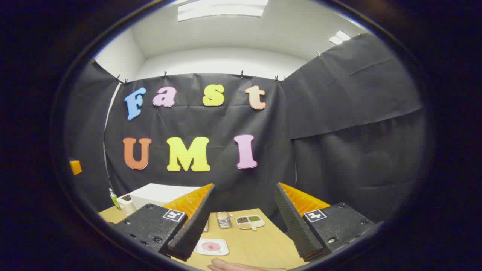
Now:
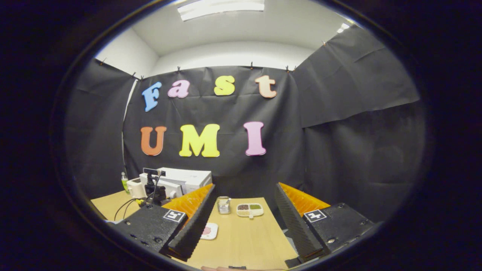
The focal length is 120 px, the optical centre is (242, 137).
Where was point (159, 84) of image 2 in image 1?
[143, 90]
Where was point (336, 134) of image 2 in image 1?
[326, 145]
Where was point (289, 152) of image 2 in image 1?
[279, 163]
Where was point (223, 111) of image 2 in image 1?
[212, 123]
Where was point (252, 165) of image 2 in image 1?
[244, 178]
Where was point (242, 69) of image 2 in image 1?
[232, 77]
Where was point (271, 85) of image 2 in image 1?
[261, 96]
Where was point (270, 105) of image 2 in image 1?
[260, 117]
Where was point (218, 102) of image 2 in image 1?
[207, 114]
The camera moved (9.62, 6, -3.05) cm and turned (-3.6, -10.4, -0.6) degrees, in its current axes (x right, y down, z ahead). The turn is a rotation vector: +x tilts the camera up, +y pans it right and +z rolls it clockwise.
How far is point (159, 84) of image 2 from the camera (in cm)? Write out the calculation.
Same point in image 1: (143, 90)
Lens distortion: too large to triangulate
Depth by eye ≈ 95.8 cm
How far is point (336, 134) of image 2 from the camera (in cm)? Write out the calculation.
Same point in image 1: (326, 145)
Lens distortion: too large to triangulate
Depth by eye ≈ 61.4 cm
